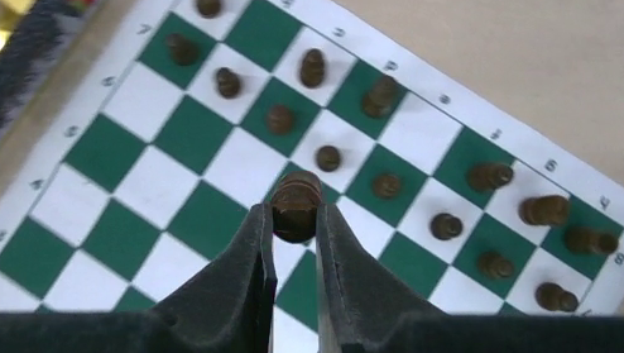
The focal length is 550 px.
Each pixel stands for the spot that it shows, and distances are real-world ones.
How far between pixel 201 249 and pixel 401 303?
24.8cm

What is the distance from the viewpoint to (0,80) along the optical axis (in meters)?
0.285

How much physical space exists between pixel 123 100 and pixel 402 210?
0.582ft

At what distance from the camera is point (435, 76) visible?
12.88 inches

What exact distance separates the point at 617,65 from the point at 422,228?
154 mm

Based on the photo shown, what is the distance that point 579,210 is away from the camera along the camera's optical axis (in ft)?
1.058

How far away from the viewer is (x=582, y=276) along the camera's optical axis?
32.0cm

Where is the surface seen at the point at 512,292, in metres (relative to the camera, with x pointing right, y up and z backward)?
(0.115, -0.067, -0.319)

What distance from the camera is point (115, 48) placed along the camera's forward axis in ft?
1.070

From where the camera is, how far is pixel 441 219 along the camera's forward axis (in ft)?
1.035

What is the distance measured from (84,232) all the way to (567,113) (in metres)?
0.294

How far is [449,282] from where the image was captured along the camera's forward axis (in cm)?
31.8

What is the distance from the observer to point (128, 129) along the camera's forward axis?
323 mm

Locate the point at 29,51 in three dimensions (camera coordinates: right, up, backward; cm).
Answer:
(-15.4, 6.8, -29.2)

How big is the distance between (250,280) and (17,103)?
27.8 centimetres

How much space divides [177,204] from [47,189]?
78 millimetres

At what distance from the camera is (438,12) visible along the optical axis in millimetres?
331

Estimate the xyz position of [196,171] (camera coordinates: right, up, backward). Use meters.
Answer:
(-0.068, 0.003, -0.321)
